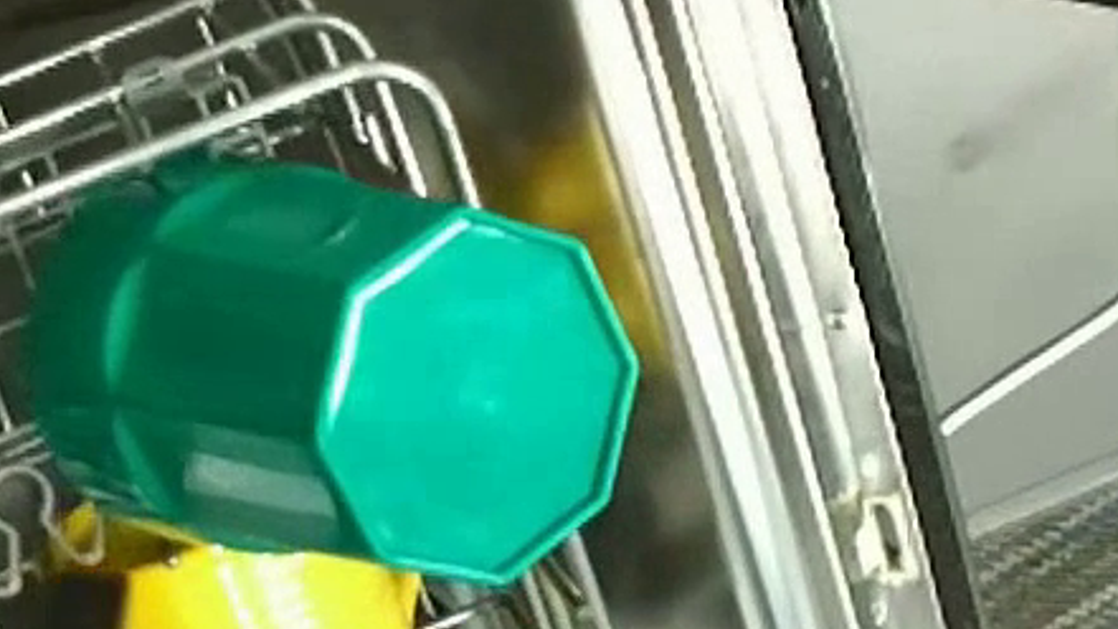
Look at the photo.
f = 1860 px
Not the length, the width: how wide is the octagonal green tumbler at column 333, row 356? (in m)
0.068 metres

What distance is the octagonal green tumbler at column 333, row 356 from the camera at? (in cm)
31.5 centimetres

